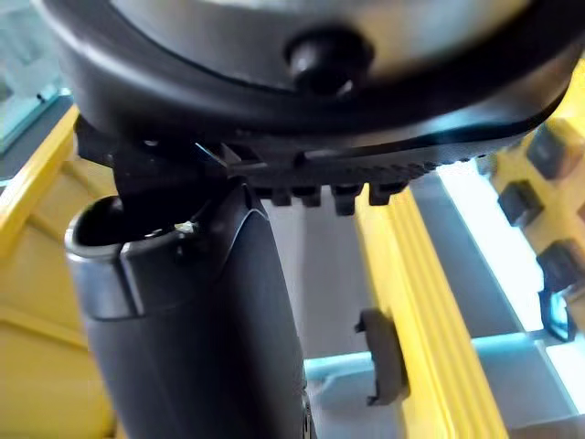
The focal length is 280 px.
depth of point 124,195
About 6.8 cm.
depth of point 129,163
About 6.8 cm.
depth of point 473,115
About 5.9 cm.
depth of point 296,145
About 6.4 cm.
